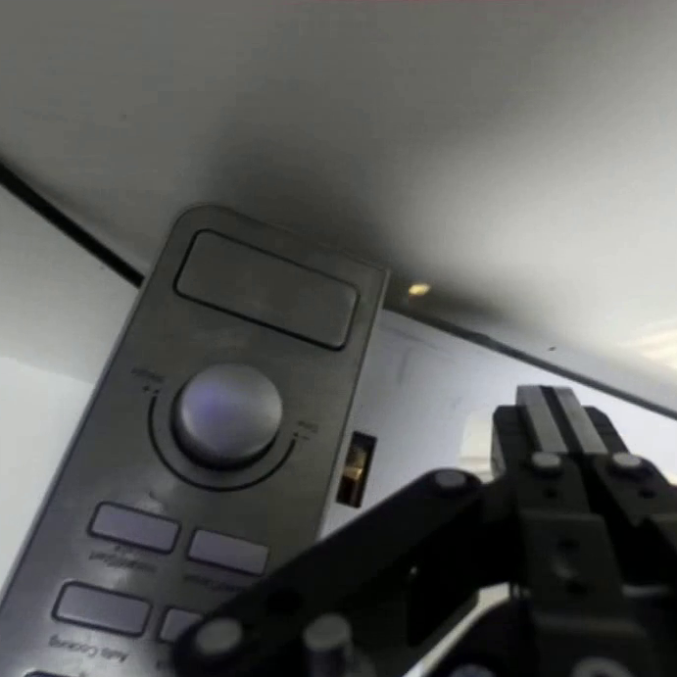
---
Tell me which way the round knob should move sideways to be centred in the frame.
Right
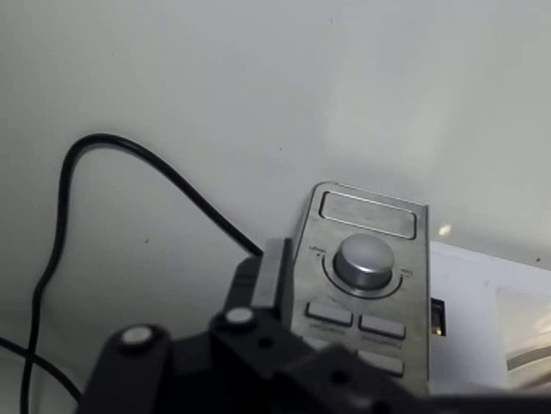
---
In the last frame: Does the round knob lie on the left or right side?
Right
